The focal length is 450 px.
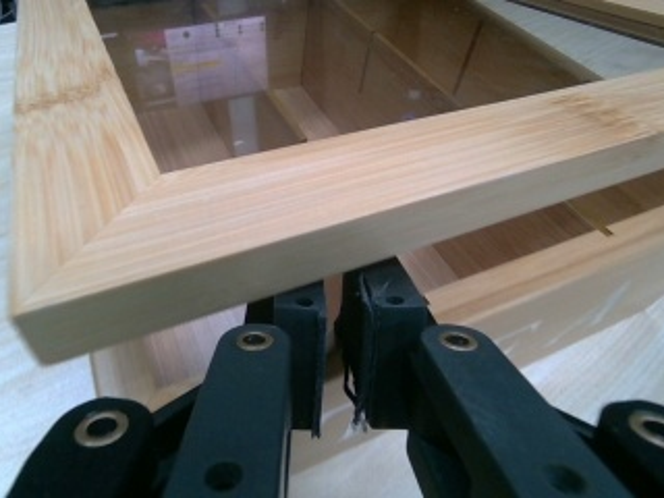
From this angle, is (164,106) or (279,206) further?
(164,106)

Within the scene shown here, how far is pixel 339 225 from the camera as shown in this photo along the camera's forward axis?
7.7 centimetres

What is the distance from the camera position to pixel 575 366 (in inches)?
7.95

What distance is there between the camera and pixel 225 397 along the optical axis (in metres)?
0.059

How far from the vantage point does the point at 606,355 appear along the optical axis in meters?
0.208

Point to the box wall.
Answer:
(640, 272)

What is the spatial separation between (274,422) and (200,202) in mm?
40

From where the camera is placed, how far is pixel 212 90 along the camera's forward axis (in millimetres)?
284

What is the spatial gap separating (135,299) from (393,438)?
0.431ft

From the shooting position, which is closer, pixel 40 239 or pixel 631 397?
pixel 40 239

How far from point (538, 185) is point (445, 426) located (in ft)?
0.183

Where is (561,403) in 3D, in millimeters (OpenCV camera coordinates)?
(91, 62, 188)

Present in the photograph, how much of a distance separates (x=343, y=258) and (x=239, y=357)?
2.8 centimetres

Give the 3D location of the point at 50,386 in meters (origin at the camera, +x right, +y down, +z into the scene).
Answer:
(-0.107, 0.053, 0.162)

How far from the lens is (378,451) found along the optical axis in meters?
0.165

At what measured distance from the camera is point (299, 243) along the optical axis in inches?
2.98

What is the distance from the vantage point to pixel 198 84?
27.7 cm

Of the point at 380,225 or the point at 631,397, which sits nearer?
the point at 380,225
